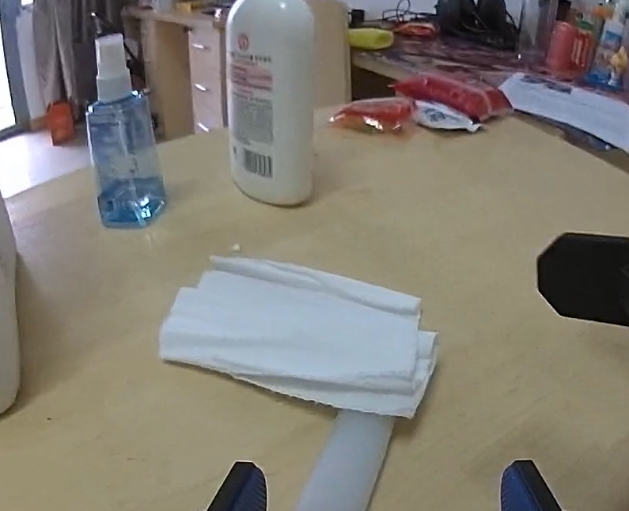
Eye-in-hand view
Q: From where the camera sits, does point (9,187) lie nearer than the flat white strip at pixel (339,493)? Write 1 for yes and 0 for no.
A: 0
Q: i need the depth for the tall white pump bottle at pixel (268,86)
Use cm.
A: 28.2 cm.
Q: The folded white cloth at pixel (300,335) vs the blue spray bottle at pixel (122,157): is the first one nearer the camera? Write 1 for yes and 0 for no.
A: 1
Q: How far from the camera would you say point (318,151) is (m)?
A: 0.414 m.
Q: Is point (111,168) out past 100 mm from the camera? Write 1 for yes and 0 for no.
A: 1
